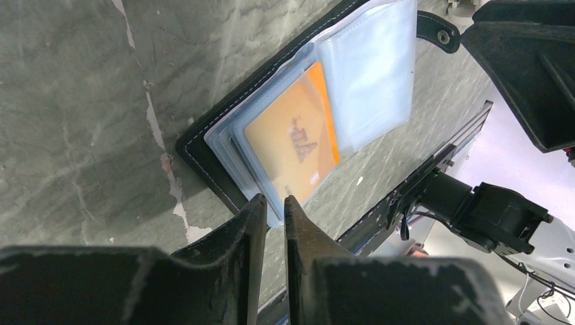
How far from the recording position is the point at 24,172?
91mm

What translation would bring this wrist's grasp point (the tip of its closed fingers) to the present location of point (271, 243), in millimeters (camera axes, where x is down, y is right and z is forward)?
(44, -6, 76)

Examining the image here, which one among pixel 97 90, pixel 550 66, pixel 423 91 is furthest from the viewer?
pixel 423 91

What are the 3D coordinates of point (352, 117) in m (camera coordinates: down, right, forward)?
(-0.030, 0.042, 0.187)

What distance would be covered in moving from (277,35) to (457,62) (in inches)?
11.27

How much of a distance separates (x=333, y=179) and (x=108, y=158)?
0.18m

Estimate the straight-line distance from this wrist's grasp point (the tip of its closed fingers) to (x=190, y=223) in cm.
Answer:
4.7

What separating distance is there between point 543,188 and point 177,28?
2.545 feet

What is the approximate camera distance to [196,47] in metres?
0.11

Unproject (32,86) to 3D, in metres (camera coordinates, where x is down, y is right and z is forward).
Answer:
(-0.022, -0.073, 0.083)

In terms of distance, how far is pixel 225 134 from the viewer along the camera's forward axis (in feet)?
0.42

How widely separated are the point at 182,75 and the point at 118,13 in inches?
1.14

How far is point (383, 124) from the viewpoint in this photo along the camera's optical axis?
20.6 centimetres

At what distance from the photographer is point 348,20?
0.15 metres

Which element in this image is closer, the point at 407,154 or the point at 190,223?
the point at 190,223

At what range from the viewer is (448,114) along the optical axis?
409mm

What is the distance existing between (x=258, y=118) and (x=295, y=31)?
0.158ft

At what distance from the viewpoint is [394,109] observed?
199mm

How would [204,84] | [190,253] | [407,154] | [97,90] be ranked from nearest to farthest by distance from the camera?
[190,253] < [97,90] < [204,84] < [407,154]

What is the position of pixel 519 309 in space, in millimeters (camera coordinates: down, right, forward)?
(360, 574, 715)

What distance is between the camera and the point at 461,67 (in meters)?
0.35

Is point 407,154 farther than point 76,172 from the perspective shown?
Yes

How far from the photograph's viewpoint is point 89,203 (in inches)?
4.35

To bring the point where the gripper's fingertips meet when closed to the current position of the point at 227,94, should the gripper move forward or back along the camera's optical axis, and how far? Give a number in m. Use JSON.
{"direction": "back", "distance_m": 0.018}

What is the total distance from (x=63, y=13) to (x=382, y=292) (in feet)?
0.34

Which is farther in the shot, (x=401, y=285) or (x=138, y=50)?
(x=138, y=50)

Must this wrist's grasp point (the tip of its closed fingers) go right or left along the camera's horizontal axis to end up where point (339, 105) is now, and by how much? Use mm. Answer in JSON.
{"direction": "right", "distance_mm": 37}
